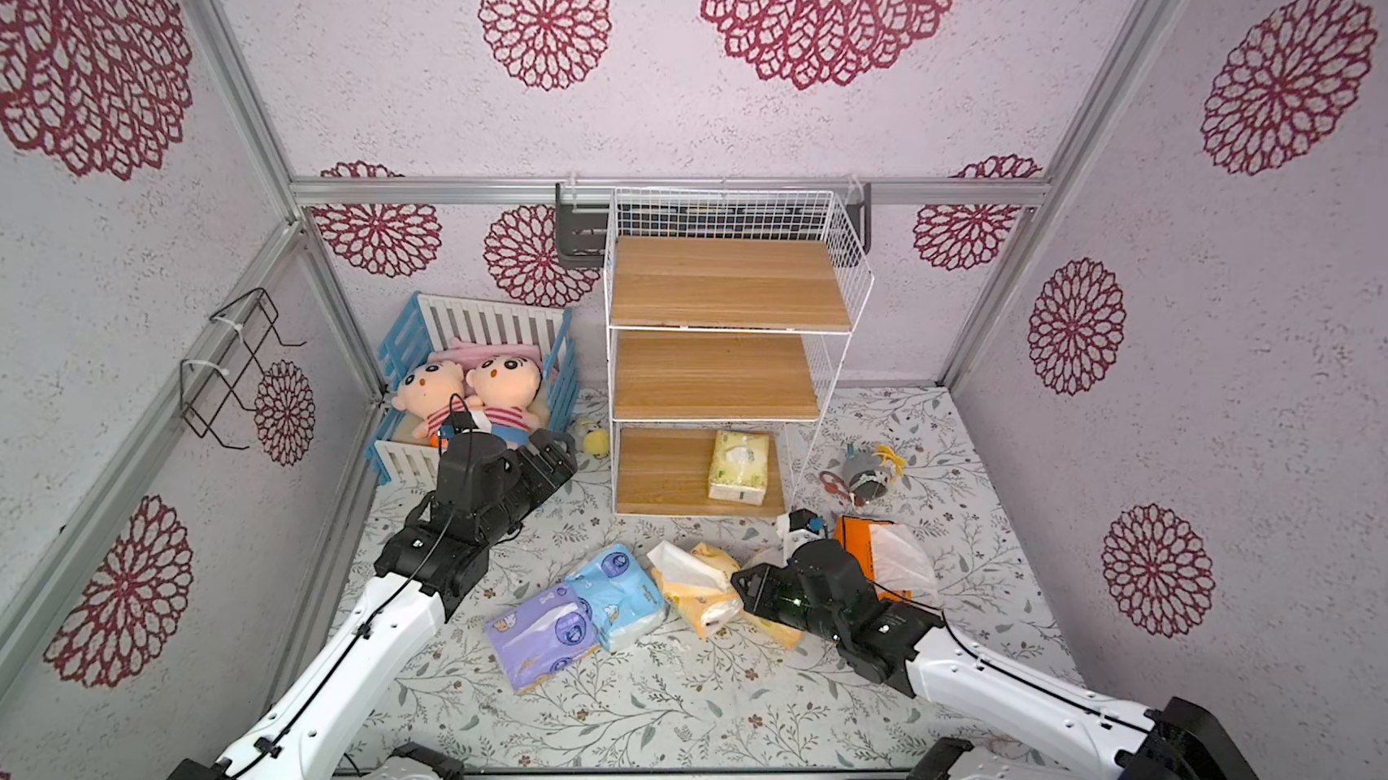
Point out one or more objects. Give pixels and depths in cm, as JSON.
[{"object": "white wire three-tier shelf", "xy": [730, 314], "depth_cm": 74.0}]
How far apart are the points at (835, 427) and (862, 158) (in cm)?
47.8
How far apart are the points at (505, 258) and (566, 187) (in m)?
0.195
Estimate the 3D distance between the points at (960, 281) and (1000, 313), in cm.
9.4
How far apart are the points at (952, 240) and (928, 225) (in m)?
0.060
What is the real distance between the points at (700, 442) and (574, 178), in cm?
49.3
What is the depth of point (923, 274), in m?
1.103
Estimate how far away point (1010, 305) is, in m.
1.092
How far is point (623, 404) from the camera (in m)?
0.878
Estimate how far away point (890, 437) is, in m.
1.158
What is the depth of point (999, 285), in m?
1.081
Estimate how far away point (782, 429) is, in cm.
116.5
